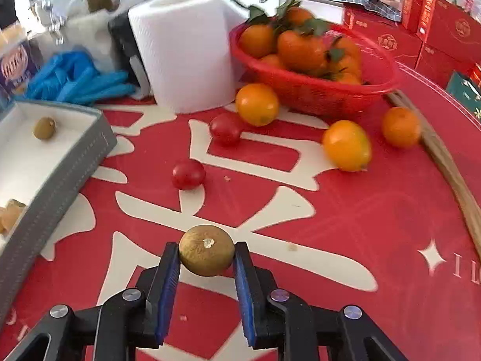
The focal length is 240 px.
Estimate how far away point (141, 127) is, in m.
0.213
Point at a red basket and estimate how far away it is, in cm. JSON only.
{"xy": [307, 94], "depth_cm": 16.3}
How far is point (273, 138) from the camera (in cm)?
18.3
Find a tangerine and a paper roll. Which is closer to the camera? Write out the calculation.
Tangerine: at (257, 99), depth ≈ 17.1 cm
Paper roll: at (181, 30), depth ≈ 15.0 cm
Comparison: 15.0 < 17.1
Answer: paper roll
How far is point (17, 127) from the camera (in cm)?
25.6
